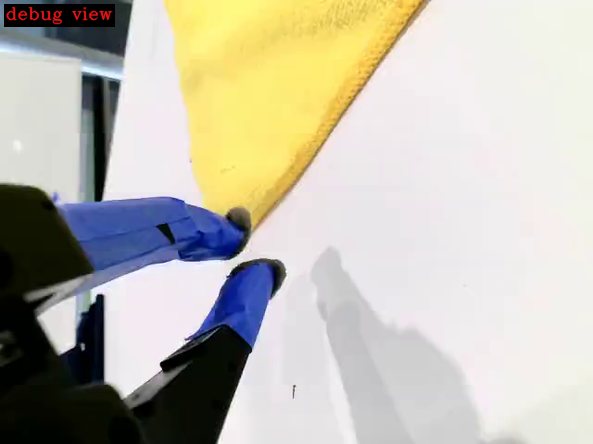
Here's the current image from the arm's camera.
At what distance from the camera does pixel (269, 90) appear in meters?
0.169 m
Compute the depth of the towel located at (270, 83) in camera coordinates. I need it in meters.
0.168 m
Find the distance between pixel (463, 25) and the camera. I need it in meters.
0.106 m
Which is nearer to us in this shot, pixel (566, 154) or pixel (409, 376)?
Pixel (566, 154)
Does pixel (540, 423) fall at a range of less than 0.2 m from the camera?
Yep
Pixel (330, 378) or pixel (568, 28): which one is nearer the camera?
Pixel (568, 28)
